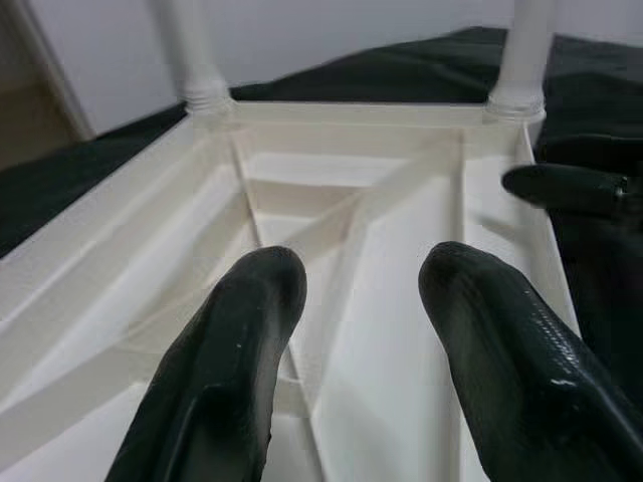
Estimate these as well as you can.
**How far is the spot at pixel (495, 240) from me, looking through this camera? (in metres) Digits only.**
0.248

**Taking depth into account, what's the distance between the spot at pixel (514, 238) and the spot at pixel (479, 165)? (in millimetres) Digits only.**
87

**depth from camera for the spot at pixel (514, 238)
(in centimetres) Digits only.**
24.8

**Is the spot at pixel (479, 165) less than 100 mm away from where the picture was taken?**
nope

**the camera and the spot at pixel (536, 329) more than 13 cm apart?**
nope

